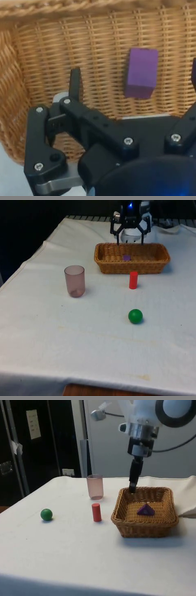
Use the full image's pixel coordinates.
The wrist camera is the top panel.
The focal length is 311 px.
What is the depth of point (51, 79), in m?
0.364
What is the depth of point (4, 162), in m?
0.451
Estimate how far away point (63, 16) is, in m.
0.322
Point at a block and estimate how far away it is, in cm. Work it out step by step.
Pixel: (141, 73)
Edge pixels: (138, 98), (143, 48)
Size in the image = √((143 − 138)² + (98 − 48)²) = 50 px
Real size ≈ 5.8 cm
Distance from the camera = focal length × real size ÷ size in the image = 311 × 5.8 ÷ 50 = 36.1 cm
